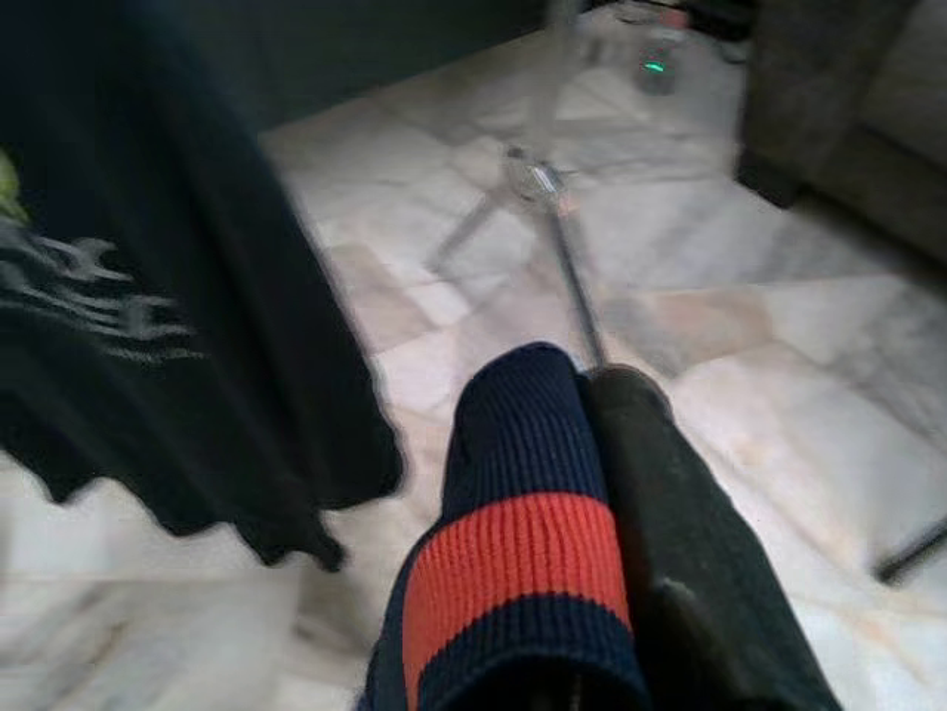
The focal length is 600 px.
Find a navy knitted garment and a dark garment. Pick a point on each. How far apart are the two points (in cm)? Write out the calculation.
Navy knitted garment: pixel (497, 566), depth ≈ 6.0 cm
Dark garment: pixel (123, 363), depth ≈ 34.2 cm
Offset in the image plane ≈ 20.3 cm
Depth offset = 34.2 − 6.0 = 28.2 cm
Total distance = √(offset in the image plane² + depth offset²) = √(20.3² + 28.2²) = 34.7 cm
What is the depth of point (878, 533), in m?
0.785
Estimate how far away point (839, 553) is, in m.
0.767
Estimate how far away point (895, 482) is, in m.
0.822
